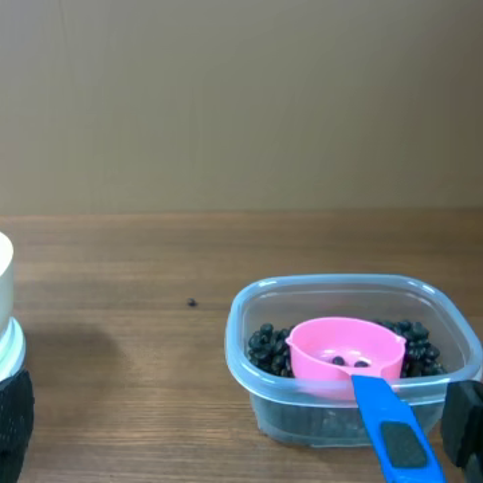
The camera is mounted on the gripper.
Say how the jaws should travel, in their own frame, to arrive at the blue handle @ x=403, y=450. 6.8 centimeters right, 8.8 centimeters down and 6.0 centimeters forward
How far must the fingertips go to be at the pink scoop @ x=325, y=337? 23.1 centimeters
What is the current distance between the fingertips and the plastic tub @ x=310, y=420? 18.9 centimeters
